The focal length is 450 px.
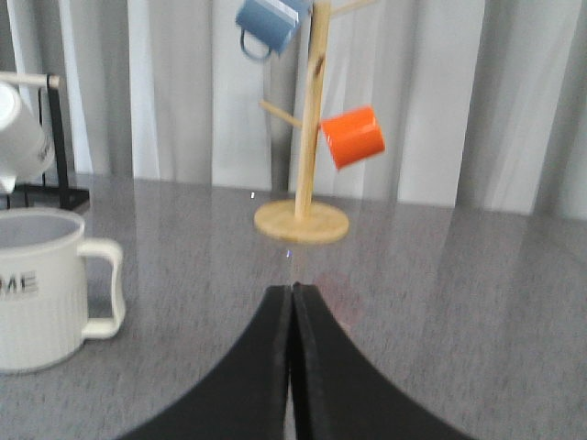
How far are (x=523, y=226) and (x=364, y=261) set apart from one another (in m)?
0.298

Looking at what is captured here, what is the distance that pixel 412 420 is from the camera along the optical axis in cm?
6.0

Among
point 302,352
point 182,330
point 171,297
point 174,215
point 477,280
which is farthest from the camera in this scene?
point 174,215

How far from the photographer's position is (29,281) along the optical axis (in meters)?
0.298

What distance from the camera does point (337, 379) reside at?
7.2 centimetres

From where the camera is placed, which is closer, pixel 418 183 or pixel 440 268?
pixel 440 268

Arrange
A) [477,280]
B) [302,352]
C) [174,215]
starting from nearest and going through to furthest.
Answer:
1. [302,352]
2. [477,280]
3. [174,215]

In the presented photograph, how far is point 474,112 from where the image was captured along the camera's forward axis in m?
0.711

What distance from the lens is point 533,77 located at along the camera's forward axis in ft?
2.163

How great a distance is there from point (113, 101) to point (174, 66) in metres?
0.128

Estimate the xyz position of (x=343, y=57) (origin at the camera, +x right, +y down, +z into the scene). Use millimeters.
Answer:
(79, -227, 676)

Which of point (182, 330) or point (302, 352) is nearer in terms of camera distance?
point (302, 352)

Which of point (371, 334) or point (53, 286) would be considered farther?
point (371, 334)

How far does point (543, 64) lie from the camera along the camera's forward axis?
0.650 m

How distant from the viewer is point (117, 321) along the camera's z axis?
0.360 m

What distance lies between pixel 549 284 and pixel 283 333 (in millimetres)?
516

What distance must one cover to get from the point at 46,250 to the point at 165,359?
119 mm

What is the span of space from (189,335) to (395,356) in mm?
171

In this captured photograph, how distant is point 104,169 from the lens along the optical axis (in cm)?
79.4

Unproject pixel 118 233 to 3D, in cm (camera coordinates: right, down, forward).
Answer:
(-21.2, 3.0, 56.1)

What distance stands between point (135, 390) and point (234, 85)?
0.510 meters

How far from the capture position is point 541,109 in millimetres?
674

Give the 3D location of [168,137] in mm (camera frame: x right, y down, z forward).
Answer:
(-205, -121, 761)
